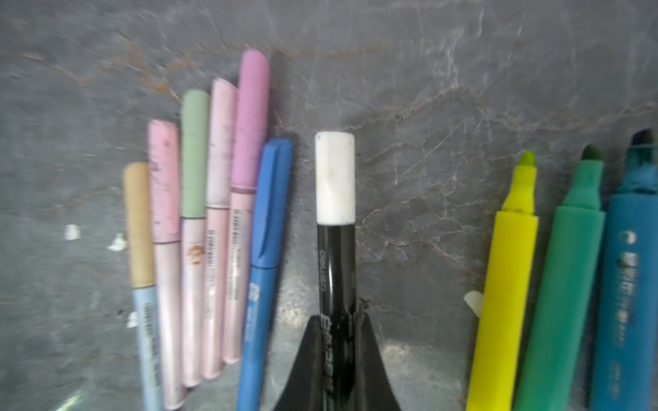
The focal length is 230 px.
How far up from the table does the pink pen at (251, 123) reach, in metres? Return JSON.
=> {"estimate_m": 0.017}
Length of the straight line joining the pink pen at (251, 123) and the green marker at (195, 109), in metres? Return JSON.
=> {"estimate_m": 0.031}
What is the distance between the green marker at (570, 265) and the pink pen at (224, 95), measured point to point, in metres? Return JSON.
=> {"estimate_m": 0.165}
